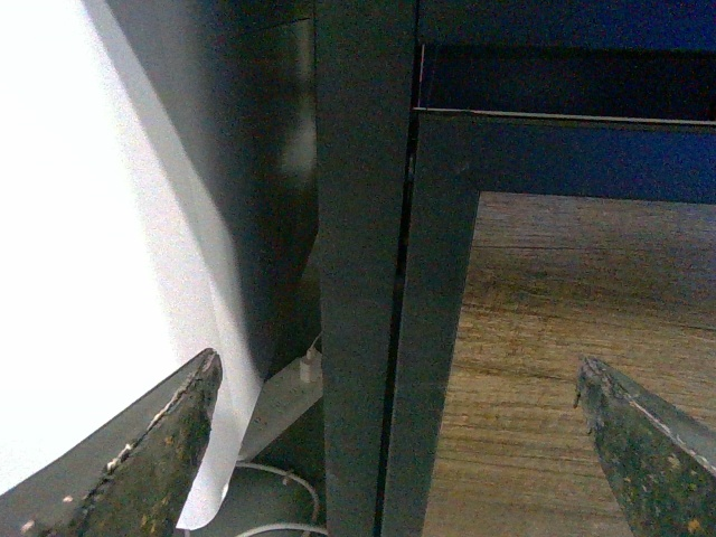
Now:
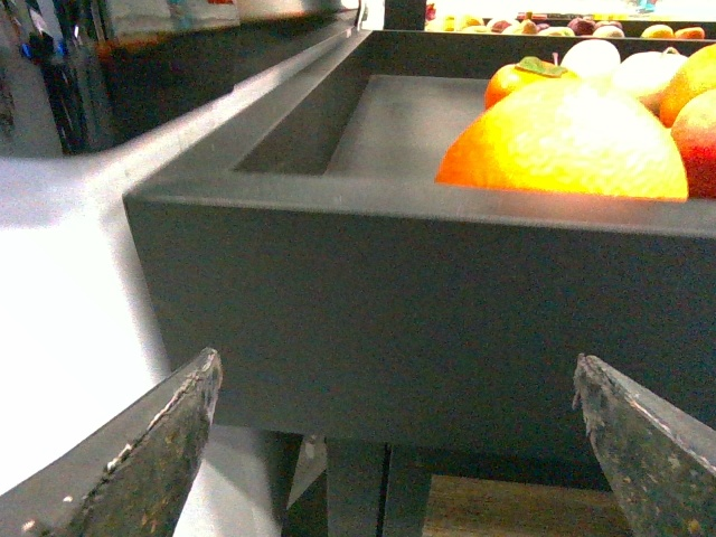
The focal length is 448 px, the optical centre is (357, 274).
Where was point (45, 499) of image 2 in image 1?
on the gripper
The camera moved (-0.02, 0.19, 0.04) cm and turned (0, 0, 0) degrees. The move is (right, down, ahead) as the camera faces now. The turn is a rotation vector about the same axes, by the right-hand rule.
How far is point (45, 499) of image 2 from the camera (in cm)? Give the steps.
Match in image 1: it moves with the camera, so can't triangulate
Estimated depth ≈ 5.9 cm
